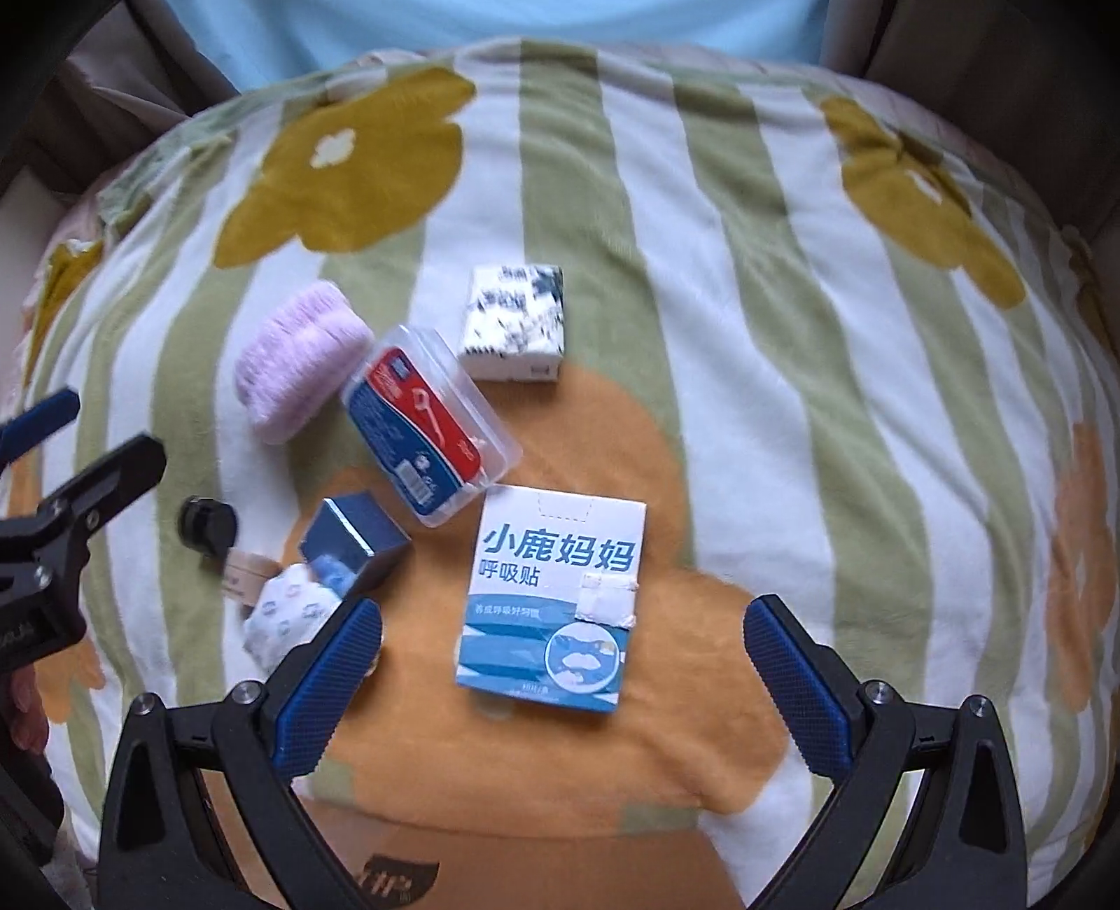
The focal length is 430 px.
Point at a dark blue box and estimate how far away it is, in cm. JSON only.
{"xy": [357, 539], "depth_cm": 17.3}
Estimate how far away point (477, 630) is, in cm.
16.5
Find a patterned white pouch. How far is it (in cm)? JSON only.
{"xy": [290, 617], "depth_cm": 16.0}
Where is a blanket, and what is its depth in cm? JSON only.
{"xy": [874, 419], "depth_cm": 20.3}
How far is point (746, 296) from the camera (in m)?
0.224
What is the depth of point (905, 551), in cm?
17.3
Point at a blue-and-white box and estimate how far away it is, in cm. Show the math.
Position in the image: (552, 596)
Edge pixels: (470, 582), (635, 611)
Size in pixels = √((635 − 470)² + (611 − 582)²) = 168 px
Physical size ≈ 6.8 cm
Depth = focal length × physical size / size in pixels = 430 × 6.8 / 168 = 17.4 cm
